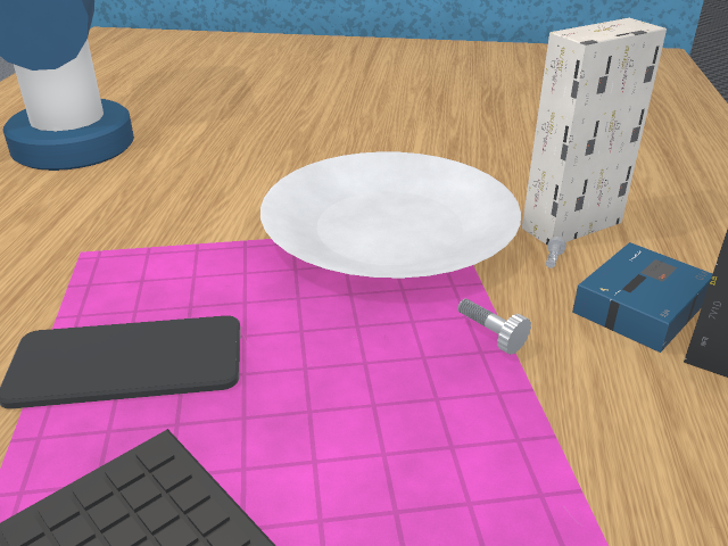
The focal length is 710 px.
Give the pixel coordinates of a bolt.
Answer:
(555,250)

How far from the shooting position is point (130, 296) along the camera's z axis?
56.7 cm

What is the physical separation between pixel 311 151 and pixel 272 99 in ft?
0.587

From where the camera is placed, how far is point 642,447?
17.13 inches

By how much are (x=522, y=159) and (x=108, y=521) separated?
57.5 centimetres

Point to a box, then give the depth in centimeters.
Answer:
(643, 296), 52.1 centimeters

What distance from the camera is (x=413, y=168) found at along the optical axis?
0.723 meters

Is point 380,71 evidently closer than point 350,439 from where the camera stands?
No

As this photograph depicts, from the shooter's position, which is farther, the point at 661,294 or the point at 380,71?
the point at 380,71

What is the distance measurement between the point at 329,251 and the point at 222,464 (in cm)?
23.6

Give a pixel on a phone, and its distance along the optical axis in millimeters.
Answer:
(123,362), 488 millimeters

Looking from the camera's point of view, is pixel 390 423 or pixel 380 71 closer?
pixel 390 423

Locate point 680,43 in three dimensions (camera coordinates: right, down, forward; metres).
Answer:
(0.504, -0.364, 1.124)

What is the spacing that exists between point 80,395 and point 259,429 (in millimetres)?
122

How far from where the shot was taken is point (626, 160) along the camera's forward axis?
622 millimetres

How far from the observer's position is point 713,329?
1.559 ft

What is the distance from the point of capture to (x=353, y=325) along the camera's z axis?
0.535m

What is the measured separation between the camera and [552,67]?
1.852 ft

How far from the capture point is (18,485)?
41.1 cm

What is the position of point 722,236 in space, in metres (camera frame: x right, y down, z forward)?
(0.328, -0.034, 0.645)
